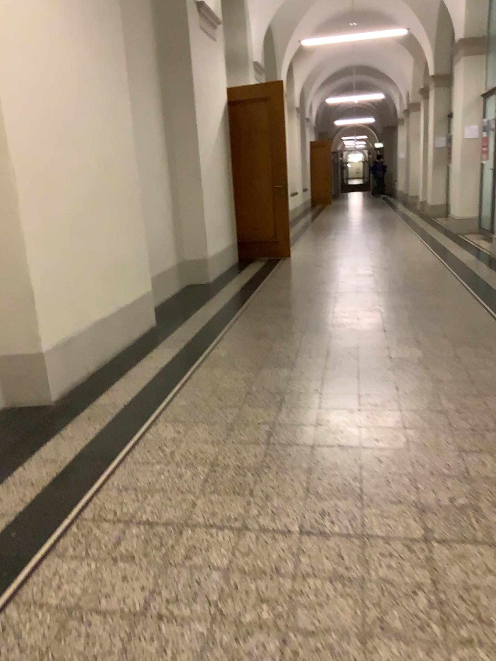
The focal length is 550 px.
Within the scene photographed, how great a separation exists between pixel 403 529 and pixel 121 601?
0.91 meters

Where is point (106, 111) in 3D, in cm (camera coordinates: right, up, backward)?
(-95, 143, -370)

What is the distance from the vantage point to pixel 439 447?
2.33 meters

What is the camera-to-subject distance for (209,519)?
193 cm

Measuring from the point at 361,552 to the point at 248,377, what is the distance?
1.70m

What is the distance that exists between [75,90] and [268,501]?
8.64 ft

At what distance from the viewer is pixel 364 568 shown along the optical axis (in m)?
1.64

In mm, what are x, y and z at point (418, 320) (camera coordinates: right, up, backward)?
(1314, 23, -4195)

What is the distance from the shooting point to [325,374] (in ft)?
10.7

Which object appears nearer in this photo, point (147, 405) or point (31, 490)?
point (31, 490)

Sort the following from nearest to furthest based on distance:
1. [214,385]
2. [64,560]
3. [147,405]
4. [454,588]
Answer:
[454,588]
[64,560]
[147,405]
[214,385]

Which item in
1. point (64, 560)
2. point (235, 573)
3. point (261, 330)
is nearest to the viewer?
point (235, 573)

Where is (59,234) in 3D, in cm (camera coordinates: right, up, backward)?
(-106, 50, -310)

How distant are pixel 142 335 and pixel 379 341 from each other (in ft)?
5.96

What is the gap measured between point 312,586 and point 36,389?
2031 millimetres

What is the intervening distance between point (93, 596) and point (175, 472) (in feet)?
2.32

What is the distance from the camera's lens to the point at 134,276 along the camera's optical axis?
4.21 metres

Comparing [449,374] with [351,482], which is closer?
[351,482]

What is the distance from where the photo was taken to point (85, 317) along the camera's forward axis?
3424mm

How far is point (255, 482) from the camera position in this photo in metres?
2.14

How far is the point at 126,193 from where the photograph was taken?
13.3ft

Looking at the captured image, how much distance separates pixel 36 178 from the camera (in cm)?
286

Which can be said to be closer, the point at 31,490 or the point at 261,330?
the point at 31,490
